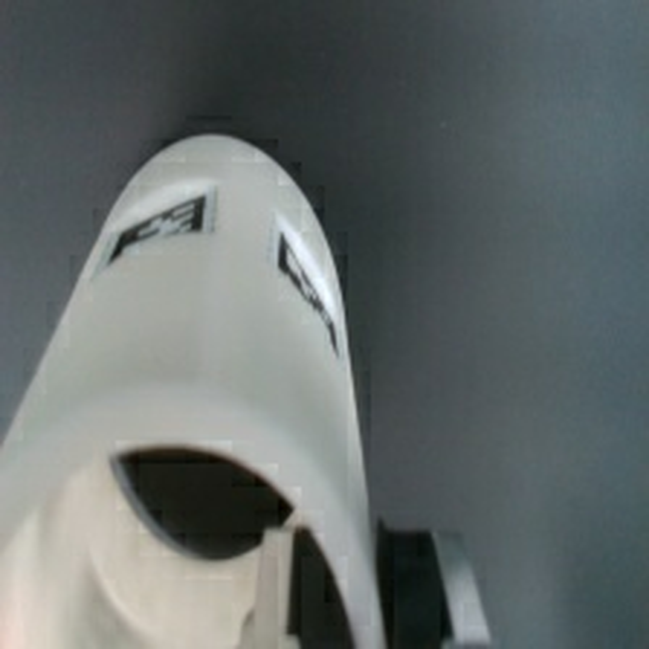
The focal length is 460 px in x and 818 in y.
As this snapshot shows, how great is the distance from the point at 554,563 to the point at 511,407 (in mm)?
44

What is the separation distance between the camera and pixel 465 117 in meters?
0.16

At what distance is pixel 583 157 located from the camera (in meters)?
0.17

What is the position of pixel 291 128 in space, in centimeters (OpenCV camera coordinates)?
(-1.3, -3.6, 15.5)

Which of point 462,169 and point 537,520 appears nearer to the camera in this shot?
point 462,169

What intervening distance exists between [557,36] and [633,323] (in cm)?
6.9

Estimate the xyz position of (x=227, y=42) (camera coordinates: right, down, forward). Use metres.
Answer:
(-0.033, -0.051, 0.149)

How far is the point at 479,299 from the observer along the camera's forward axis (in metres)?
0.17

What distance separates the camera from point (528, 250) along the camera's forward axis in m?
0.17

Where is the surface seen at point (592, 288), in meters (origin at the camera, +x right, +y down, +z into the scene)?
(0.099, -0.007, 0.173)

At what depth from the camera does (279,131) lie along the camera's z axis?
0.506ft

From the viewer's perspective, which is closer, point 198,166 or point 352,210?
point 198,166

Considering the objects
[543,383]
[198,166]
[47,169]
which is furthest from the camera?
[543,383]

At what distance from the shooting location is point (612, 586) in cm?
19.1

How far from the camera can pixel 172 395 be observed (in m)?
0.06

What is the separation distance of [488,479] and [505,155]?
70mm

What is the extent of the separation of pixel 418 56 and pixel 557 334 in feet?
0.26

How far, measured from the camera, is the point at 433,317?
168mm

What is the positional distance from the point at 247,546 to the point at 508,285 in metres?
0.11

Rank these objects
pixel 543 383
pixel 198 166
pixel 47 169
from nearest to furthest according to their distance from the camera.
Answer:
1. pixel 198 166
2. pixel 47 169
3. pixel 543 383

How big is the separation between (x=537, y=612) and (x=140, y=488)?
15.8cm

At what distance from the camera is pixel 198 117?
0.497 feet
